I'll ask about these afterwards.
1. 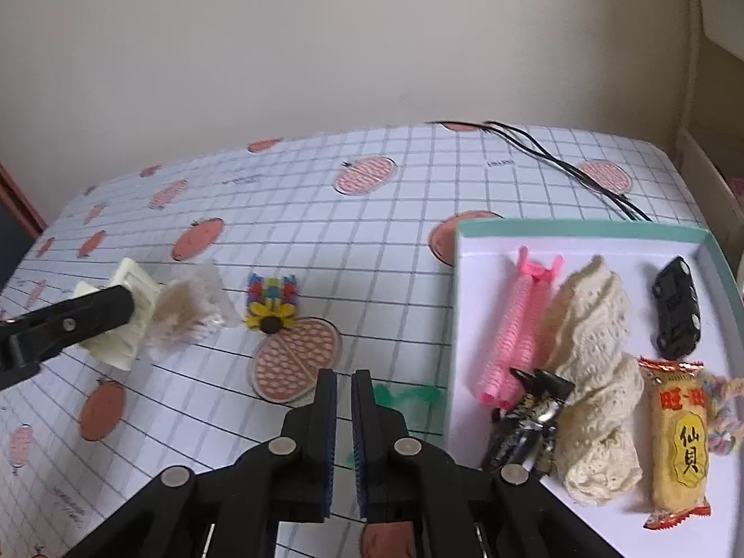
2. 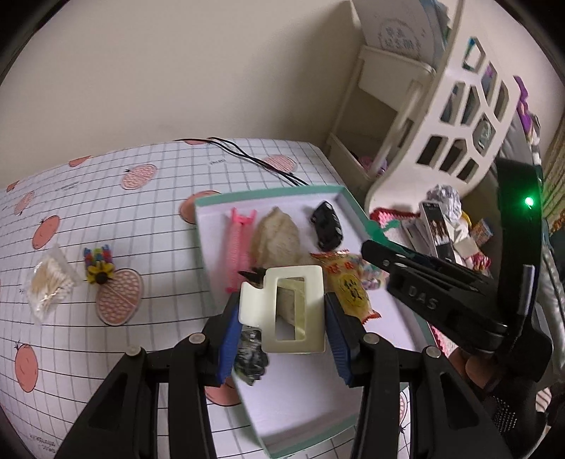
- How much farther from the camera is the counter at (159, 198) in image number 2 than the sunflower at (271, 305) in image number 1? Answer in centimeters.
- 5.2 cm
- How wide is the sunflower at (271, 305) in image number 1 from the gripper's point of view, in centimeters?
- Approx. 3.6 cm
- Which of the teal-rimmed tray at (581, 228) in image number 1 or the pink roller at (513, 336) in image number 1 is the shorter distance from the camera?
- The pink roller
